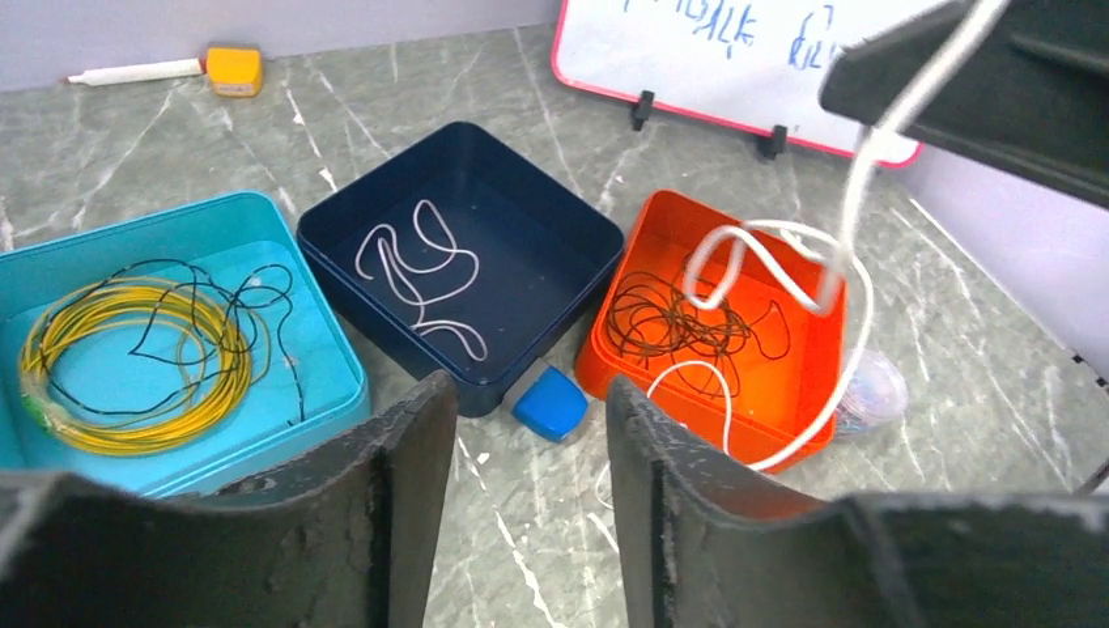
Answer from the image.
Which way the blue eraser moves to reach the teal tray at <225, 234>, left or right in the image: left.
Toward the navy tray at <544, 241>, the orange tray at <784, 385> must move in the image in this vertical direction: up.
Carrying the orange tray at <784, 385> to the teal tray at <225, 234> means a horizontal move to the left in the frame.
